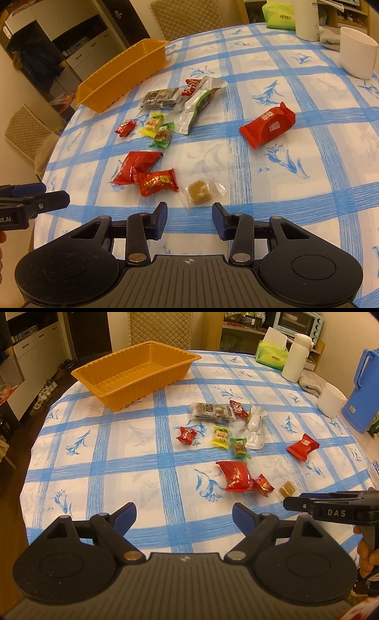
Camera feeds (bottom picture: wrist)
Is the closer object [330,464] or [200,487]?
[200,487]

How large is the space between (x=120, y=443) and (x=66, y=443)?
12.1 centimetres

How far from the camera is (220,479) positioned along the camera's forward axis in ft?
0.859

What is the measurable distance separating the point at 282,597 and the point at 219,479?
229mm

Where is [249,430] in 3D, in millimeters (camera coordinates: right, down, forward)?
(119, -58, 308)

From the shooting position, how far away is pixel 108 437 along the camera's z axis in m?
0.301

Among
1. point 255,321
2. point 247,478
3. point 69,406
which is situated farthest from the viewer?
point 255,321

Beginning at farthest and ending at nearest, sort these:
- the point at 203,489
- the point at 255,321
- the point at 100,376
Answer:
the point at 255,321
the point at 100,376
the point at 203,489

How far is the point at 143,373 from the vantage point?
446 millimetres

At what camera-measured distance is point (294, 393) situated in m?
0.450

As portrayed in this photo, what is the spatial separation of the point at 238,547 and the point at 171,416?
0.304 metres

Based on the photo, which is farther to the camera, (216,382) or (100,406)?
(216,382)

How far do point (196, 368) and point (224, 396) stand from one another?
15.7 centimetres

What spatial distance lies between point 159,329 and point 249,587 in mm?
1285

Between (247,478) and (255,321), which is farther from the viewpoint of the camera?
(255,321)

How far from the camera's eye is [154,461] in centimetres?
27.6

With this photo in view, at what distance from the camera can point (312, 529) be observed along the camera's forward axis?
7.0 centimetres

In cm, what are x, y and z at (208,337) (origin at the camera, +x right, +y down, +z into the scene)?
(16.8, -89.5, 102.8)

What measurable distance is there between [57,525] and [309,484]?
0.351 meters

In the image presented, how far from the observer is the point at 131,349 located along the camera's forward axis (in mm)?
428

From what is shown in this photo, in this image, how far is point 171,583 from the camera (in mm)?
46

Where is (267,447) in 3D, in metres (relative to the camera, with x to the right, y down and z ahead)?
(0.154, -0.027, 0.306)

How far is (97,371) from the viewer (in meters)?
0.390
